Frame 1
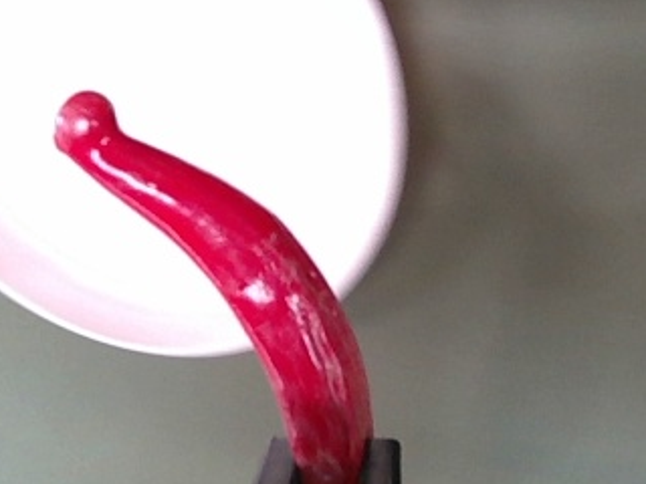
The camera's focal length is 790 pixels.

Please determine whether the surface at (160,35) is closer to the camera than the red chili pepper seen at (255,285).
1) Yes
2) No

2

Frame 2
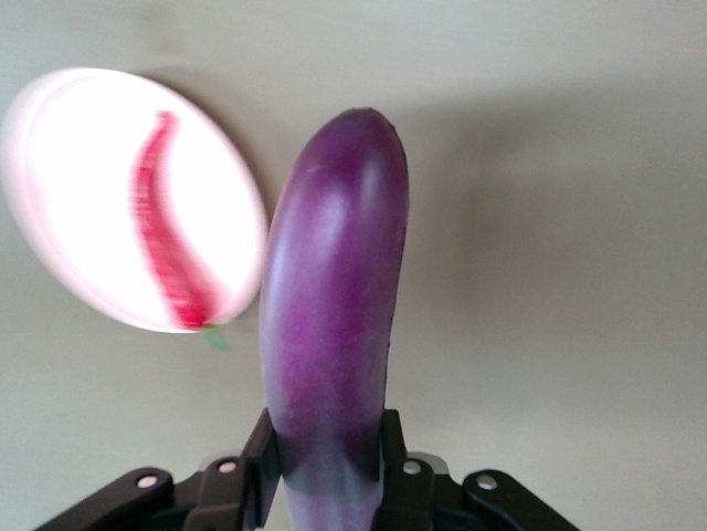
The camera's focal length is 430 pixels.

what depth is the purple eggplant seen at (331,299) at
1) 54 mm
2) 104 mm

2

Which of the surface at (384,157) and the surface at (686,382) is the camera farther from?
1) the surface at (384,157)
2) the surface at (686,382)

2

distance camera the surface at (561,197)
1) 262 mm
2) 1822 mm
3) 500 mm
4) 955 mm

1

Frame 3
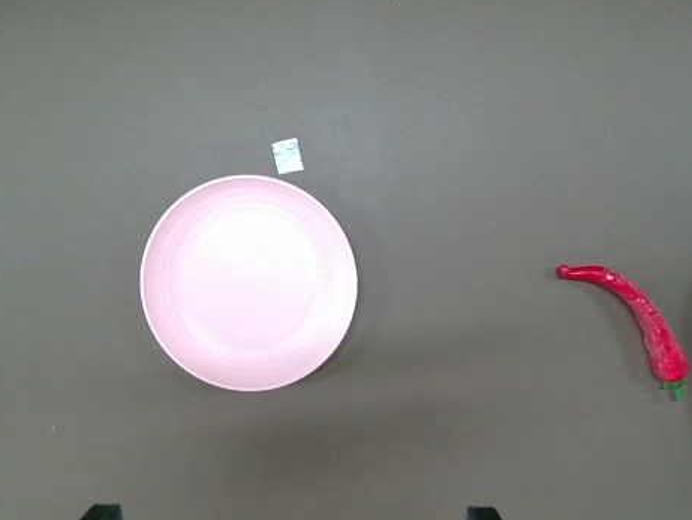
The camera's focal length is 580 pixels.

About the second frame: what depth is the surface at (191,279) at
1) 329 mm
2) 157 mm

1

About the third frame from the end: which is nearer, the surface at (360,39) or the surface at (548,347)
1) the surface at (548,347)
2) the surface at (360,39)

2

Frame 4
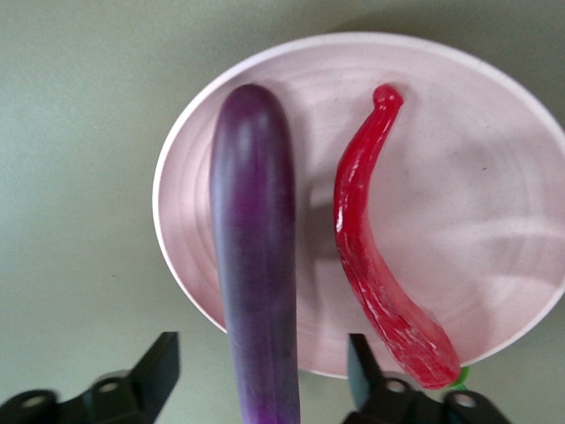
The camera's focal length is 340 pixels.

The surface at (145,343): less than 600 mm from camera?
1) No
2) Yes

2

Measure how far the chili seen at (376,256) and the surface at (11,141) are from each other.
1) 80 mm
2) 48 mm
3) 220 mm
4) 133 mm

3

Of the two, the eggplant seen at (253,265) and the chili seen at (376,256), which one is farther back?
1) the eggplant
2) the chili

2

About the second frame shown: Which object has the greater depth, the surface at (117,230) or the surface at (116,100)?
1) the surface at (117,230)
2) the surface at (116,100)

1

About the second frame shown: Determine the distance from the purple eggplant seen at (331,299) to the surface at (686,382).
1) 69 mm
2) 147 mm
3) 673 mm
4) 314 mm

4

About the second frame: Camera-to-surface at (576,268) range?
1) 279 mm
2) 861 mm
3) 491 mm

1

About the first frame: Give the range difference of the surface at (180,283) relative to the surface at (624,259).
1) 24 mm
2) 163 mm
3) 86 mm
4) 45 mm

4

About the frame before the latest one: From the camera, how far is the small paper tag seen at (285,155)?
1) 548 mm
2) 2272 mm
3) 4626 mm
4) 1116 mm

1

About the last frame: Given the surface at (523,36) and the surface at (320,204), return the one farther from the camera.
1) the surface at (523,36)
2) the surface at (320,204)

2

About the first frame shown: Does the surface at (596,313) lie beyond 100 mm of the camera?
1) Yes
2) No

1

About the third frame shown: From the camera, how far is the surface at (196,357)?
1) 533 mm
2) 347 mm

1

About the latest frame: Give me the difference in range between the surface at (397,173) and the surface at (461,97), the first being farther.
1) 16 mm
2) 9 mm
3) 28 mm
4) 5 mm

3

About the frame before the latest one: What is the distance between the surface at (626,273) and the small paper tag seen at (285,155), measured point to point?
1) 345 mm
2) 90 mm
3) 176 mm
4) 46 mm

1

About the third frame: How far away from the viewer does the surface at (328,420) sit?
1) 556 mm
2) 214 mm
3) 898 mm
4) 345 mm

1

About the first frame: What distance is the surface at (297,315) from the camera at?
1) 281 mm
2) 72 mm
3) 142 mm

3

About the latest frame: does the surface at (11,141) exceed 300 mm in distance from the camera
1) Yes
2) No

2

